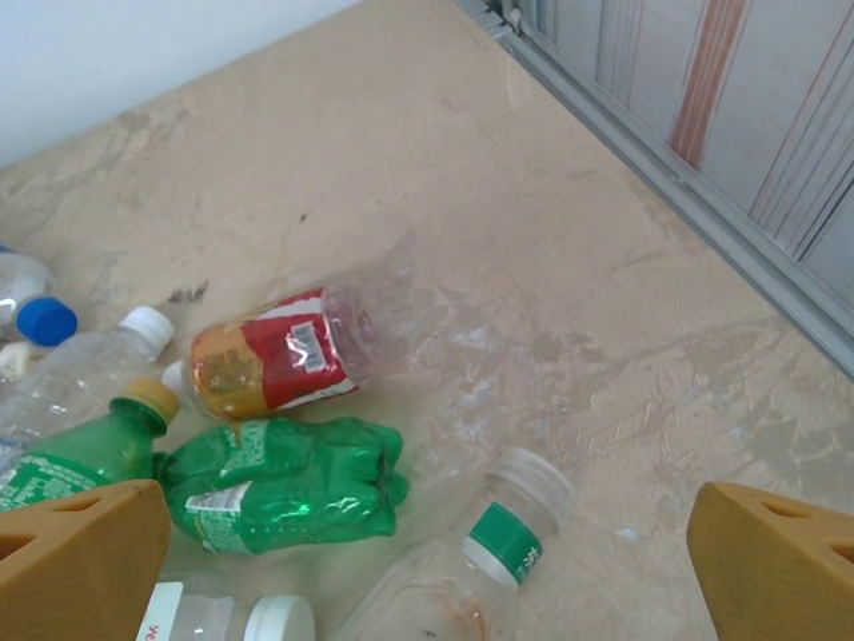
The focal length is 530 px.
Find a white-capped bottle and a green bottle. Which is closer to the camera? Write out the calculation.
White-capped bottle: at (451, 588), depth ≈ 20.5 cm
Green bottle: at (254, 486), depth ≈ 25.1 cm
Depths: 20.5 < 25.1
Closer: white-capped bottle
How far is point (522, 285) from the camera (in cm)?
32.9
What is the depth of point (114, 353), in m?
0.315
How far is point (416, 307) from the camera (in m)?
0.337
